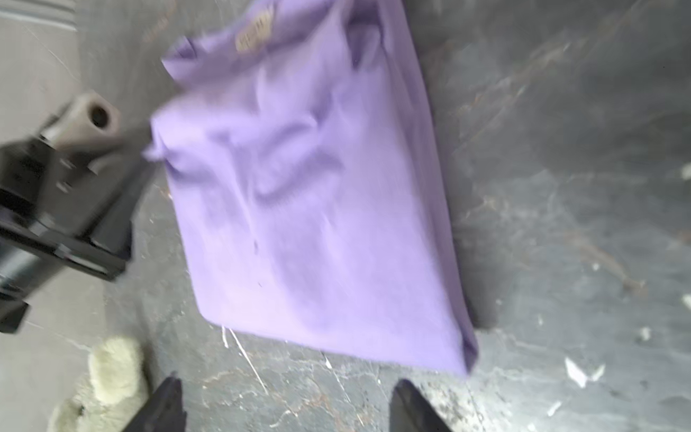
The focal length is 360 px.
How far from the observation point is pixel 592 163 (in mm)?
141

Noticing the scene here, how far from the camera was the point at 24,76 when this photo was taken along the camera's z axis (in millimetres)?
464

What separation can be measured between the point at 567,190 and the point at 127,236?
9.51 inches

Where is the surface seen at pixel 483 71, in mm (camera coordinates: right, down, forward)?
(55, -57, 155)

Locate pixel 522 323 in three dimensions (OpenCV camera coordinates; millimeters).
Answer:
(70, 40, 162)

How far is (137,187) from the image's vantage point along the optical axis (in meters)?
0.213

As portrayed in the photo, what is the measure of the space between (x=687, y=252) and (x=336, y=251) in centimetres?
12.2

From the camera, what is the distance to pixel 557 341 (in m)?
0.156

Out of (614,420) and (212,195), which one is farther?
(212,195)

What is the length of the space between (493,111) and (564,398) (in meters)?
0.108

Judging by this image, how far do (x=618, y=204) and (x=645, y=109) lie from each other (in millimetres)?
30

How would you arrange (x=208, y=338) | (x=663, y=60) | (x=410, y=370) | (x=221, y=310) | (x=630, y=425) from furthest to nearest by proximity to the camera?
(x=208, y=338) > (x=221, y=310) > (x=410, y=370) > (x=630, y=425) > (x=663, y=60)

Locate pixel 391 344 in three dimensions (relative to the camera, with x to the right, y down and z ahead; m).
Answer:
(0.020, 0.056, 0.178)

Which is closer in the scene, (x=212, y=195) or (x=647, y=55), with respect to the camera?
(x=647, y=55)

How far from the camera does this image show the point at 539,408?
6.43 inches

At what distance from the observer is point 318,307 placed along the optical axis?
0.650 feet

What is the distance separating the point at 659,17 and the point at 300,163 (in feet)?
0.449

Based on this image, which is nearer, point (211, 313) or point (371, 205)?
point (371, 205)

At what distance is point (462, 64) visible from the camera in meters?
0.159

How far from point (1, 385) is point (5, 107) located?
1.298 feet

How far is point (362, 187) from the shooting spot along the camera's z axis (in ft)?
0.556

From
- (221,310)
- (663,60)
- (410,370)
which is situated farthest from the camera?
(221,310)

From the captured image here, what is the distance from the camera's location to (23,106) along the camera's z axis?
1.530ft
